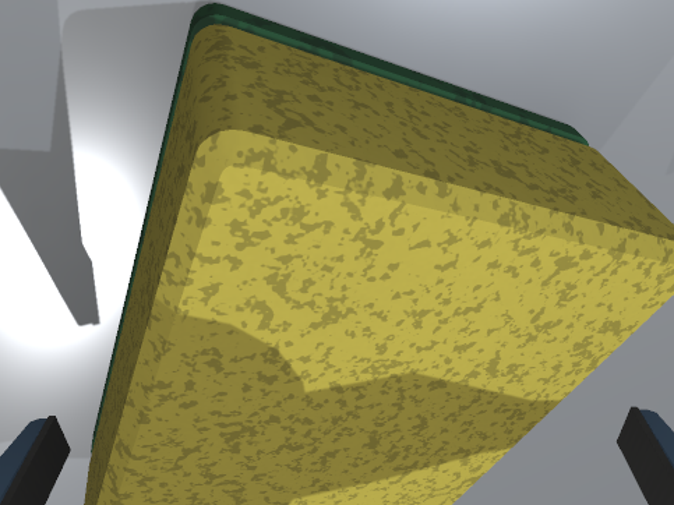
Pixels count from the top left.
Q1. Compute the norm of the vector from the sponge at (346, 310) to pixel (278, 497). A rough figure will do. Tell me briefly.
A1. Somewhere around 42 millimetres.

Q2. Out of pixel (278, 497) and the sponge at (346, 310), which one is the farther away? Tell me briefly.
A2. Pixel (278, 497) lies farther out.

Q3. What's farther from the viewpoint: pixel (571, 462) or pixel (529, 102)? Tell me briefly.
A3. Pixel (571, 462) is the farther one.

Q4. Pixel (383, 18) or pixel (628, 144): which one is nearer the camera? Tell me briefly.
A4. I'd say pixel (383, 18).

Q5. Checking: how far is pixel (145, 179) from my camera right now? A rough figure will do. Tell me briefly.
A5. Looks like 80 millimetres.

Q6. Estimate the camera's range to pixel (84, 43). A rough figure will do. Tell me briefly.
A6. Around 66 millimetres.

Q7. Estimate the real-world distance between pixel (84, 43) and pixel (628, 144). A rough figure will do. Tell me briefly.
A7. ~87 millimetres

